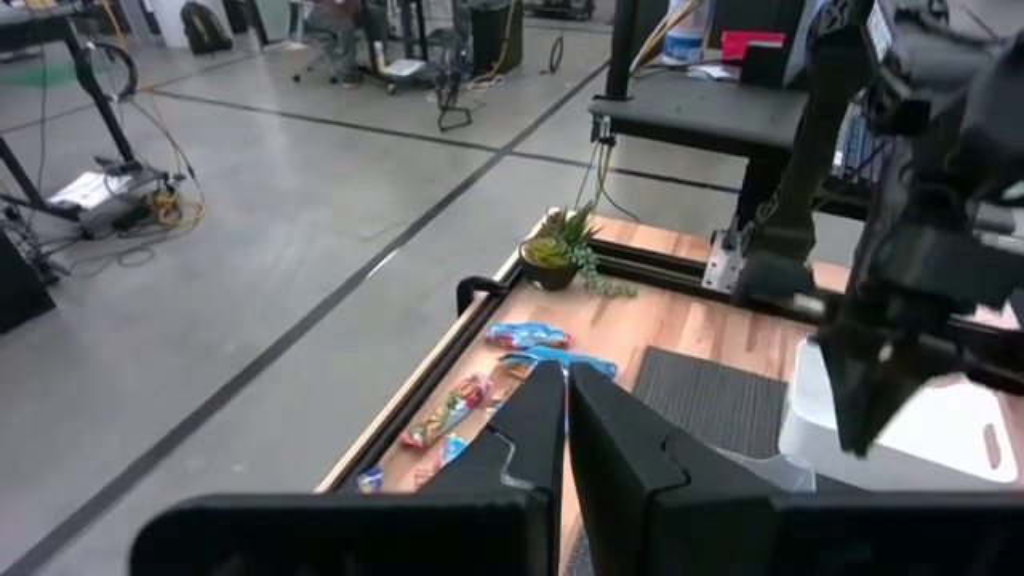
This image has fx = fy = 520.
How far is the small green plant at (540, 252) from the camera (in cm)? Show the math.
True span ≈ 7.0 cm
Edge pixels: (524, 252), (568, 252)
Span in pixels = 568 − 524 = 44 px
Depth = focal length × true span ÷ span in pixels = 520 × 7.0 ÷ 44 = 82.7 cm
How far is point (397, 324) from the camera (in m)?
2.06
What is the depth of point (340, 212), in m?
2.77
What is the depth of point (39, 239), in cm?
264.3
